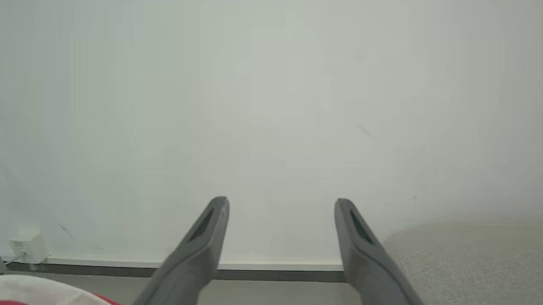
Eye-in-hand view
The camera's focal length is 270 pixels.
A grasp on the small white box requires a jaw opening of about 10 cm.
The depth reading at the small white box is 82 cm.
